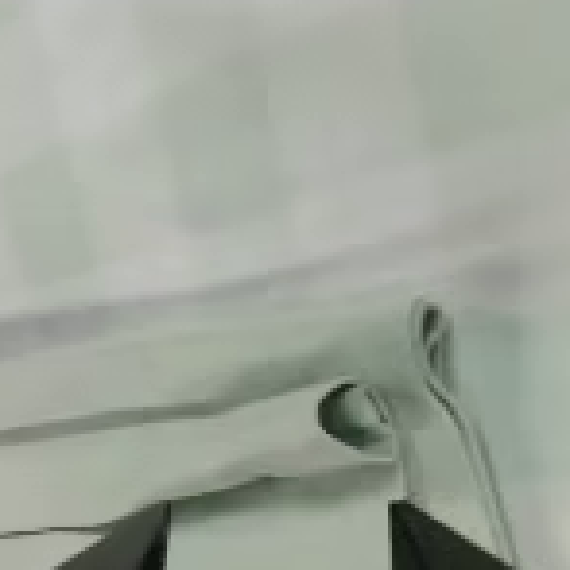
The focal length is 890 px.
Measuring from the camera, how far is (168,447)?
0.912 feet

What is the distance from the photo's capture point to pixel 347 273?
237 millimetres

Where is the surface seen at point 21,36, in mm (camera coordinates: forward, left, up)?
(299, 87, 81)

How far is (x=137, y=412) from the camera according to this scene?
284 mm

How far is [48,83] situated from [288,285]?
0.112 m

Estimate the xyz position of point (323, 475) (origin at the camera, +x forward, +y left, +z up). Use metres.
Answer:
(0.251, -0.011, -0.054)

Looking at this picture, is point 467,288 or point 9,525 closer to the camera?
point 467,288

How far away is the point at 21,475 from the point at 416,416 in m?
0.163

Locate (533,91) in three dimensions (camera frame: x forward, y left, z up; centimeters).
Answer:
(20.1, -5.5, 4.3)

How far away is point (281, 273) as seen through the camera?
25.0 centimetres

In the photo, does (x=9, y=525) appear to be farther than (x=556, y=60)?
Yes

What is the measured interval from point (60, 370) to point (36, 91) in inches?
3.72

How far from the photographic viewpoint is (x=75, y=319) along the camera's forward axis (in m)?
0.305

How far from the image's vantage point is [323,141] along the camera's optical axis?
0.774 feet

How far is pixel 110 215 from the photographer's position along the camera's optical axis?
0.943 feet

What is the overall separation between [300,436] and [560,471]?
71 millimetres

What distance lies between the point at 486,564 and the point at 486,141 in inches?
3.93

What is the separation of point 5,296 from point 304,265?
136 millimetres

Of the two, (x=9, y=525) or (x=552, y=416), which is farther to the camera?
(x=9, y=525)

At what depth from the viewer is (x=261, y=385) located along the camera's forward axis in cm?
25.5

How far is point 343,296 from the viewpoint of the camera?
0.240 metres
